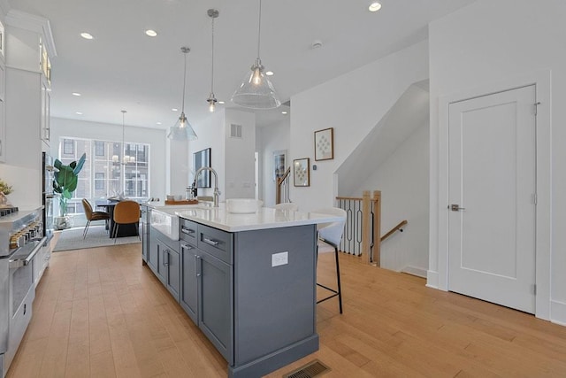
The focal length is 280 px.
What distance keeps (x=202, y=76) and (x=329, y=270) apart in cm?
381

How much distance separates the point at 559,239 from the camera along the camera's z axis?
7.72ft

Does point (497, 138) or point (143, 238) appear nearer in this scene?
point (497, 138)

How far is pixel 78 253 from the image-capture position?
479 cm

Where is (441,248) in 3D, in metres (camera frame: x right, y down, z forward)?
(1.78, 0.66, 3.10)

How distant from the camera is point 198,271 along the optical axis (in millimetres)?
2002

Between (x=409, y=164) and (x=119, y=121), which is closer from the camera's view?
(x=409, y=164)

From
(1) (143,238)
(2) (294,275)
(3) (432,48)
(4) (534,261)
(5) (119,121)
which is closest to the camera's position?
(2) (294,275)

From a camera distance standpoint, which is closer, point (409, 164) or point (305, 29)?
point (305, 29)

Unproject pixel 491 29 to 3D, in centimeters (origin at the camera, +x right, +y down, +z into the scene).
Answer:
(206, -157, 274)

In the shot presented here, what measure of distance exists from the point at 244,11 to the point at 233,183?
4.25 metres

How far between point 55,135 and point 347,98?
26.2 feet

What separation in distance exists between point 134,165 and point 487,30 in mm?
9197

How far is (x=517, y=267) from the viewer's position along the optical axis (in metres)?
2.58

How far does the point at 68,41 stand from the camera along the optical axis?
363cm

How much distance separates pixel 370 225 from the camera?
4.37 m

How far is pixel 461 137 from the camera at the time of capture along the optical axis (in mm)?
2945

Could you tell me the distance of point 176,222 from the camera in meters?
2.37

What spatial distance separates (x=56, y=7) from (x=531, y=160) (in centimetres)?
496

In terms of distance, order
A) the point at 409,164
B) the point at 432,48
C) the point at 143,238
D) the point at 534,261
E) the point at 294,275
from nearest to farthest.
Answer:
the point at 294,275 → the point at 534,261 → the point at 432,48 → the point at 143,238 → the point at 409,164

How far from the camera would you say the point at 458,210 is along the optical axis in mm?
2975

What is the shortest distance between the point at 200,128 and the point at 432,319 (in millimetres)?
7543

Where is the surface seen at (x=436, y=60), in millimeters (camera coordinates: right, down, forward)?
(1753, -1465, 3168)
